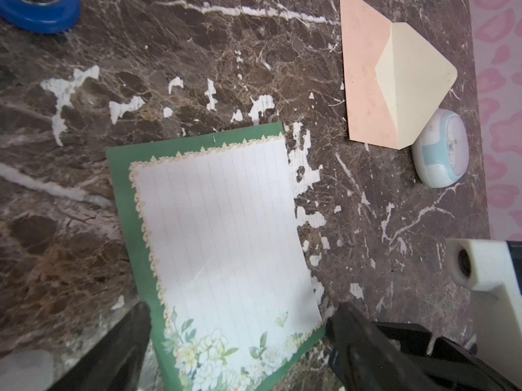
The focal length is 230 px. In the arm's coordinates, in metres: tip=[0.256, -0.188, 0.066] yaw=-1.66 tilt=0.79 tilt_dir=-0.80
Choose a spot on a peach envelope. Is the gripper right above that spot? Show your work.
Peach envelope: pixel (400, 78)
Spot straight below the gripper: (185, 279)
Gap right in the image: about 0.284 m
Gap up in the image: about 0.198 m
Image right, in the arm's axes = (cos(yaw), sin(yaw)) = (cos(-1.66), sin(-1.66)) = (-0.089, -0.996)
Image up, in the arm's axes = (-sin(yaw), cos(yaw)) = (0.996, -0.089)
Move = gap right * image right + gap up * image up = 0.284 * (-0.089, -0.996) + 0.198 * (0.996, -0.089) = (0.172, -0.300) m
Target = tip + move = (0.256, -0.188) + (0.172, -0.300) = (0.428, -0.488) m
Distance to move = sqrt(0.172^2 + (-0.300)^2) = 0.346 m
Lined up (within 0.02 m)? 0.346 >= 0.02, so no
